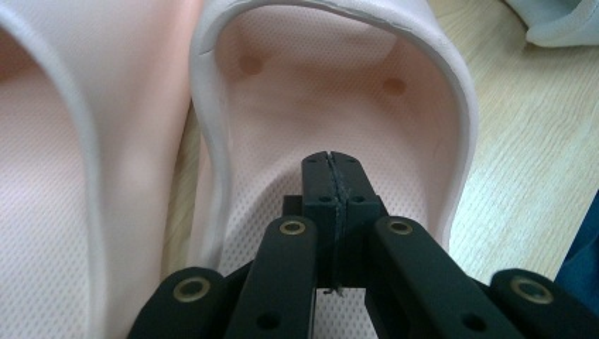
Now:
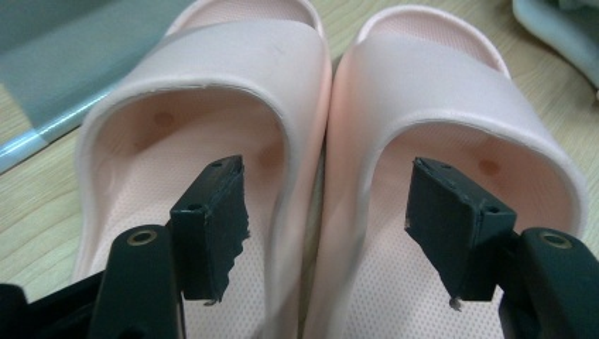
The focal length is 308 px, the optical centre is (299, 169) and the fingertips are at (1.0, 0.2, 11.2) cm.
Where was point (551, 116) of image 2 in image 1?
[477, 62]
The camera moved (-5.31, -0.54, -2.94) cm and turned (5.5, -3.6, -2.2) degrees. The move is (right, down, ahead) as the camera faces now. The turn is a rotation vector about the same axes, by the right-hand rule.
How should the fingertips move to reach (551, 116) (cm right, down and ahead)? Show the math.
Same point in image 1: (477, 62)
Lens distortion: small
With the camera's turn undone = (477, 62) rotated by (-5.5, 3.6, 2.2) degrees = (502, 98)
Disparity in x = 502 - 551 = -49 px
Pixels from centre = 502 - 299 = 203 px
Depth = (focal length × move right - pixels from centre × move ahead) / disparity = (308 × (-5.31) - 203 × (-2.94)) / (-49) = (-1635.48 - (-596.82)) / (-49) = -1038.66 / (-49) = 21.2 cm
Right of the camera ≈ 17.6 cm
Down from the camera ≈ -3.7 cm
Offset = (right, down, depth) - fingertips = (17.6, -3.7, 21.2) - (1.0, 0.2, 11.2) = (16.6, -3.9, 10.0) cm
Between the fingers? no
